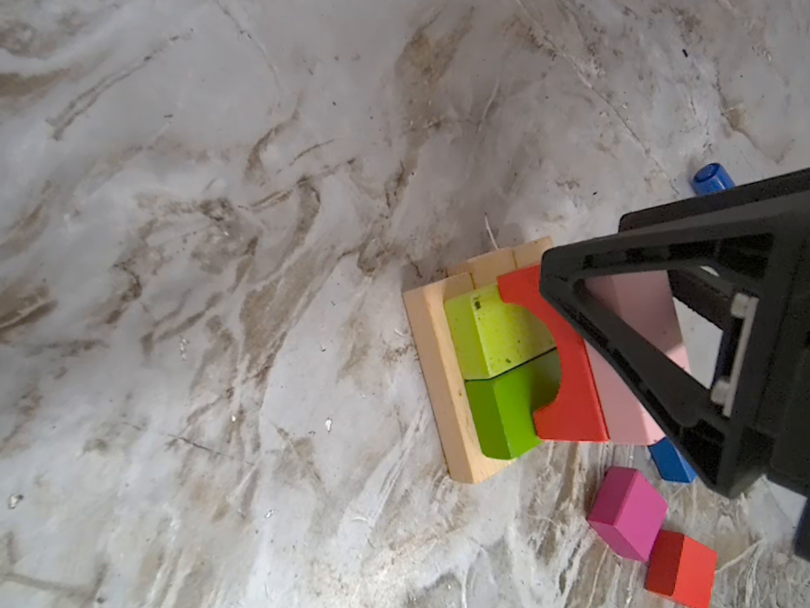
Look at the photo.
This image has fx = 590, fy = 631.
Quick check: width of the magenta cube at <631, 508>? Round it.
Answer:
About 3 centimeters.
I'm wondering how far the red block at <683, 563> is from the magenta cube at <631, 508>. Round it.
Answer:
About 5 centimeters.
